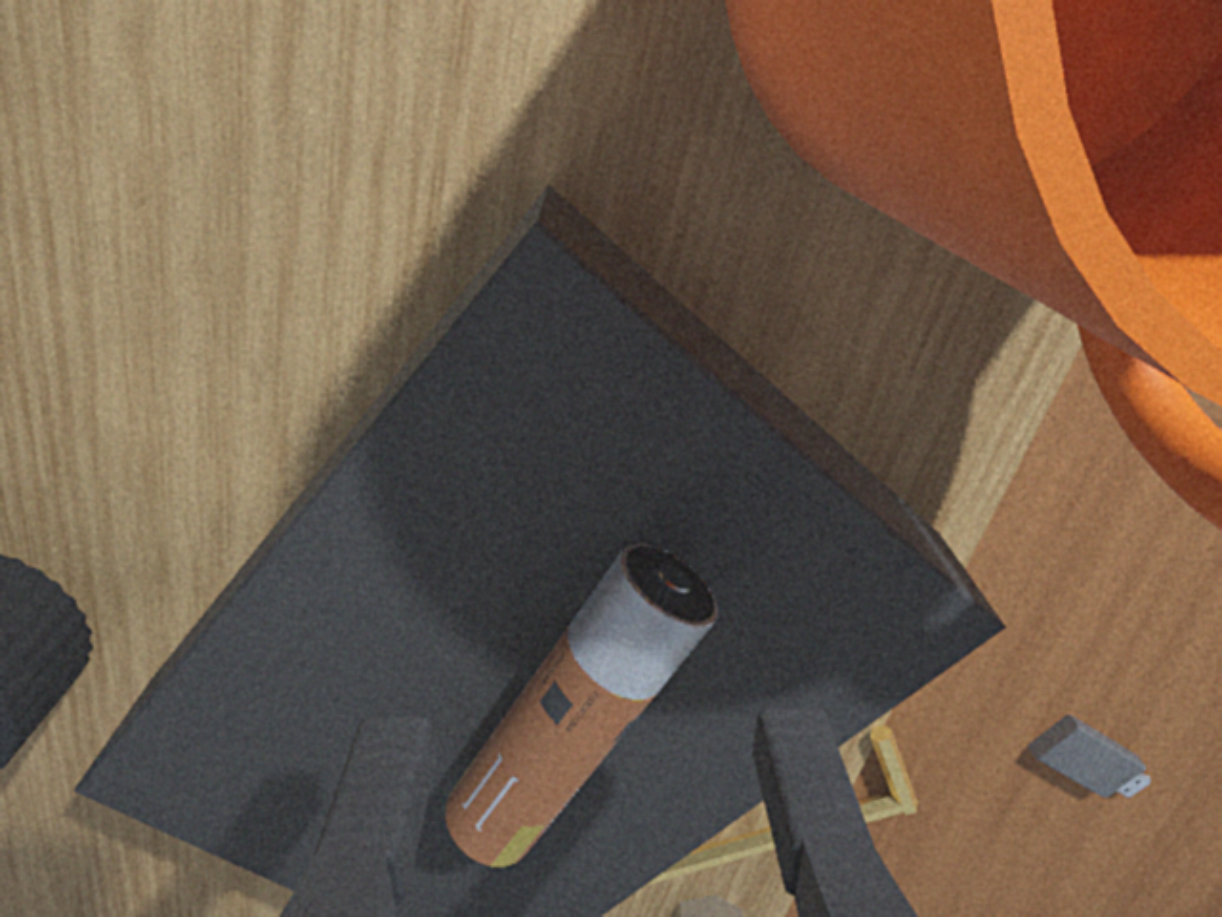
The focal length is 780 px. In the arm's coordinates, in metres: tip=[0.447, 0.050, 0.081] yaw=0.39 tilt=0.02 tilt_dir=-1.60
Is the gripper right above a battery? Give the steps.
Battery: pixel (579, 702)
Where the gripper would land: (594, 644)
Offset right in the picture ≈ -0.002 m
Offset up in the picture ≈ -0.010 m
Picture right, in the arm's axes = (cos(yaw), sin(yaw)) = (cos(0.39), sin(0.39)) = (0.925, 0.380)
Picture up, in the arm's axes = (-sin(yaw), cos(yaw)) = (-0.380, 0.925)
Move = offset right × picture right + offset up × picture up = -0.002 × (0.925, 0.380) + (-0.010) × (-0.380, 0.925) = (0.002, -0.010) m
Goal = tip + move = (0.447, 0.050) + (0.002, -0.010) = (0.449, 0.040) m
Distance to move = √(0.002² + (-0.010)²) = 0.010 m
Lined up (within 0.02 m)? 0.010 < 0.02, so yes
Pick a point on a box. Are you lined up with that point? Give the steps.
Box: pixel (503, 558)
Where the gripper would land: (594, 644)
Offset right in the picture ≈ -0.015 m
Offset up in the picture ≈ 0.005 m
Picture right, in the arm's axes = (cos(yaw), sin(yaw)) = (cos(0.39), sin(0.39)) = (0.925, 0.380)
Picture up, in the arm's axes = (-sin(yaw), cos(yaw)) = (-0.380, 0.925)
Move = offset right × picture right + offset up × picture up = -0.015 × (0.925, 0.380) + 0.005 × (-0.380, 0.925) = (-0.016, -0.001) m
Goal = tip + move = (0.447, 0.050) + (-0.016, -0.001) = (0.431, 0.049) m
Distance to move = √((-0.016)² + (-0.001)²) = 0.016 m
Lined up (within 0.02 m)? 0.016 < 0.02, so yes
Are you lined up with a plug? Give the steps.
Plug: pixel (1089, 759)
Where the gripper would land: (594, 644)
Offset right in the picture ≈ 0.126 m
Offset up in the picture ≈ -0.079 m
Picture right, in the arm's axes = (cos(yaw), sin(yaw)) = (cos(0.39), sin(0.39)) = (0.925, 0.380)
Picture up, in the arm's axes = (-sin(yaw), cos(yaw)) = (-0.380, 0.925)
Move = offset right × picture right + offset up × picture up = 0.126 × (0.925, 0.380) + (-0.079) × (-0.380, 0.925) = (0.147, -0.025) m
Goal = tip + move = (0.447, 0.050) + (0.147, -0.025) = (0.594, 0.025) m
Distance to move = √(0.147² + (-0.025)²) = 0.149 m
Lined up (within 0.02 m)? 0.149 ≥ 0.02, so no
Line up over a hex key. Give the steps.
Hex key: pixel (760, 837)
Where the gripper would land: (594, 644)
Offset right in the picture ≈ 0.045 m
Offset up in the picture ≈ -0.108 m
Picture right, in the arm's axes = (cos(yaw), sin(yaw)) = (cos(0.39), sin(0.39)) = (0.925, 0.380)
Picture up, in the arm's axes = (-sin(yaw), cos(yaw)) = (-0.380, 0.925)
Move = offset right × picture right + offset up × picture up = 0.045 × (0.925, 0.380) + (-0.108) × (-0.380, 0.925) = (0.083, -0.083) m
Goal = tip + move = (0.447, 0.050) + (0.083, -0.083) = (0.530, -0.033) m
Distance to move = √(0.083² + (-0.083)²) = 0.117 m
Lined up before moving (within 0.02 m)? 0.117 ≥ 0.02, so no
